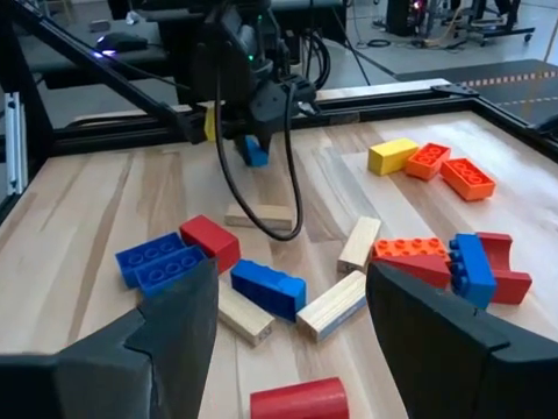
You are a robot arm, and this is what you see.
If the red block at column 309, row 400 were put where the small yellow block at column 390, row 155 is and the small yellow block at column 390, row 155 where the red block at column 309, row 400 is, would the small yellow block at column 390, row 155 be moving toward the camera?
Yes
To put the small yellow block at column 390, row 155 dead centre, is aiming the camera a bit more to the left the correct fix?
No
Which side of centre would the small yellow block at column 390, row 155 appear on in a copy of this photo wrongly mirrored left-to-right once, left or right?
Left
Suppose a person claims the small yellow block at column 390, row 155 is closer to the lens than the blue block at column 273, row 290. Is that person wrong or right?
Wrong
